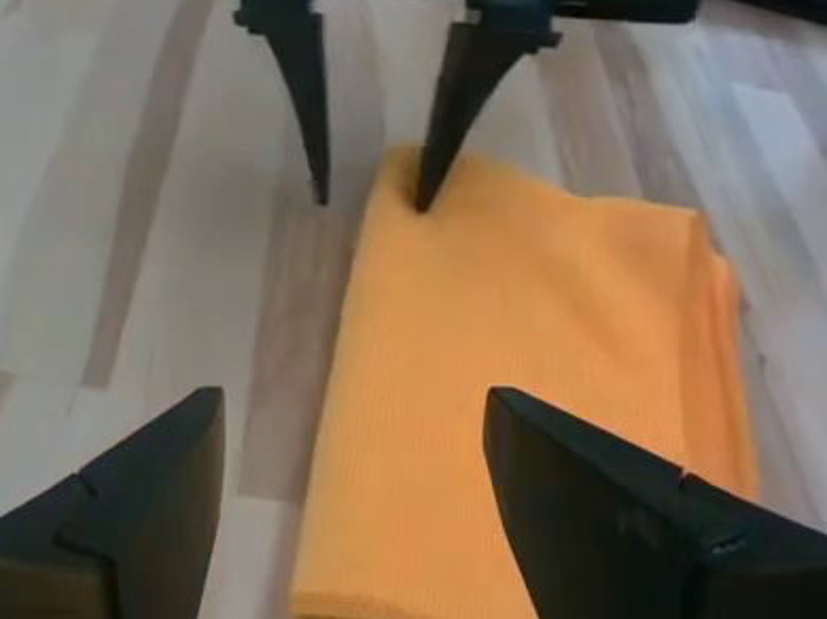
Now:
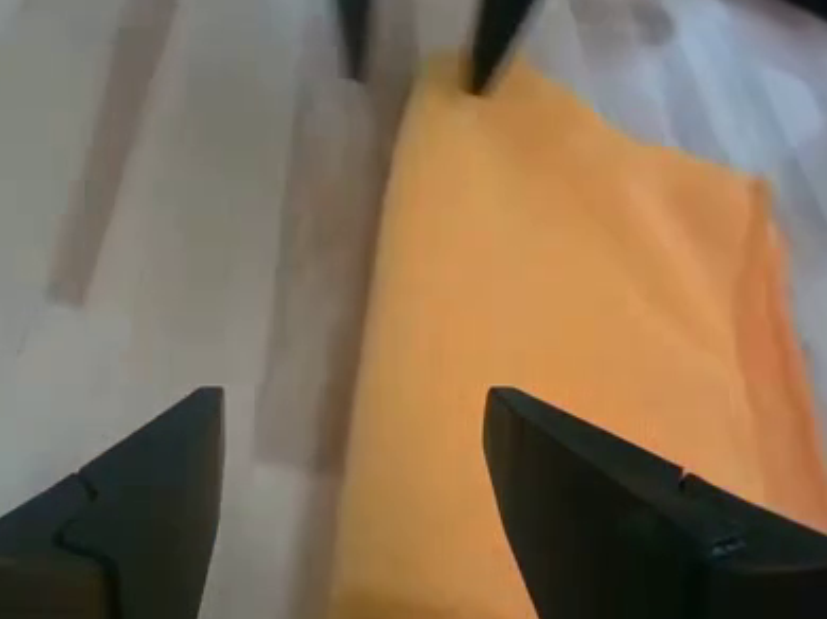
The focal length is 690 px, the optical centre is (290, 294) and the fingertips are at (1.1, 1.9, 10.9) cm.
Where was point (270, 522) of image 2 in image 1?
[251, 540]
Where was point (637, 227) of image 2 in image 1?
[579, 270]
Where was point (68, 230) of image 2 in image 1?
[96, 330]
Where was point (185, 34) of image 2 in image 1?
[184, 158]
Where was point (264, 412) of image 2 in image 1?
[247, 447]
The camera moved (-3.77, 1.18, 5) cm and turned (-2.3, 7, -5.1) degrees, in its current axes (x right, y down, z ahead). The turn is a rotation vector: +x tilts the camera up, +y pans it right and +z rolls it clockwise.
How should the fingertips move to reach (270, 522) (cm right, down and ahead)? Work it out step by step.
Match in image 1: (251, 540)
Lens distortion: small
Corrected for the turn = (251, 540) rotated by (2.3, -7, 5.1) degrees = (146, 505)
Parallax in x = 146 - 270 = -124 px
Pixels from centre = 146 - 290 = -144 px
Depth = (focal length * move right - pixels from centre * move ahead) / parallax = (690 * (-3.77) - (-144) * 5) / (-124) = (-2601.3 - (-720)) / (-124) = -1881.3 / (-124) = 15.2 cm
Right of the camera = (x - centre x) * depth / focal length = (270 - 290) * 15.2 / 690 = -0.4 cm
Down from the camera = (y - centre y) * depth / focal length = (522 - 294) * 15.2 / 690 = 5.0 cm
From the fingertips = (right, down, depth) - fingertips = (-0.4, 5.0, 15.2) - (1.1, 1.9, 10.9) = (-1.5, 3.1, 4.3) cm
Is that point where the fingertips would close? no
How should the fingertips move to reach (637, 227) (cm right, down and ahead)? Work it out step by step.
Match in image 1: (579, 270)
Lens distortion: small
Corrected for the turn = (579, 270) rotated by (2.3, -7, 5.1) degrees = (487, 265)
Parallax in x = 487 - 637 = -150 px
Pixels from centre = 487 - 290 = 197 px
Depth = (focal length * move right - pixels from centre * move ahead) / parallax = (690 * (-3.77) - 197 * 5) / (-150) = (-2601.3 - 985) / (-150) = -3586.3 / (-150) = 23.9 cm
Right of the camera = (x - centre x) * depth / focal length = (637 - 290) * 23.9 / 690 = 12.0 cm
Down from the camera = (y - centre y) * depth / focal length = (227 - 294) * 23.9 / 690 = -2.3 cm
From the fingertips = (right, down, depth) - fingertips = (12.0, -2.3, 23.9) - (1.1, 1.9, 10.9) = (10.9, -4.2, 13.0) cm
Is that point where the fingertips would close? no
